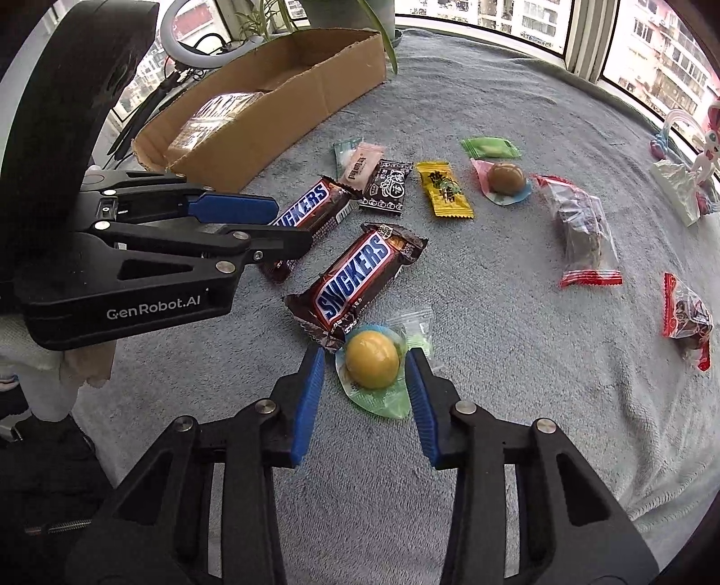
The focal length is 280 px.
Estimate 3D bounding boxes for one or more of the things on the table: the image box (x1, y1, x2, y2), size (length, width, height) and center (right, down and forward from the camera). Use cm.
- round yellow candy: [345, 330, 400, 390], [2.6, 2.4, 1.6], [0.7, 3.4, 13.4] cm
- round brown candy: [487, 162, 526, 196], [2.7, 2.1, 1.5], [10.2, -7.7, 16.3] cm

